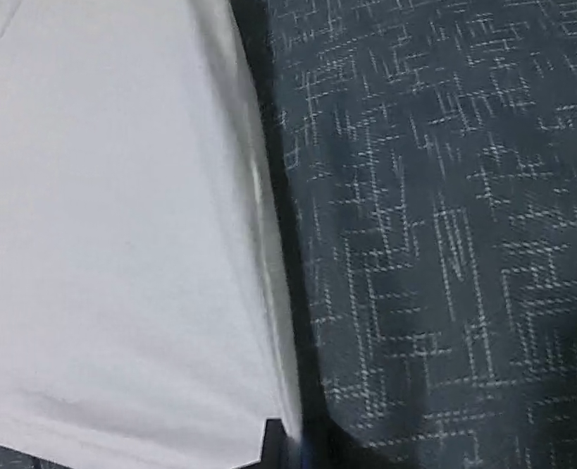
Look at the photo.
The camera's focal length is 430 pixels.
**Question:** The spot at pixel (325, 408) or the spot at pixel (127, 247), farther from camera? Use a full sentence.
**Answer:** Checking the spot at pixel (325, 408) against the spot at pixel (127, 247), the farther from the camera turns out to be the spot at pixel (127, 247).

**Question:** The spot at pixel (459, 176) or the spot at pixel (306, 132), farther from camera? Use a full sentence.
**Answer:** Checking the spot at pixel (459, 176) against the spot at pixel (306, 132), the farther from the camera turns out to be the spot at pixel (306, 132).

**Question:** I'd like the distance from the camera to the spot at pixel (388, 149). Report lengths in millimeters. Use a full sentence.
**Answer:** From the viewpoint of this photo, the spot at pixel (388, 149) is 133 millimetres away.

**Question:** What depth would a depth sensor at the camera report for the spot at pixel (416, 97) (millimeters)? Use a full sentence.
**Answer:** Relative to the camera, the spot at pixel (416, 97) sits at a depth of 136 millimetres.

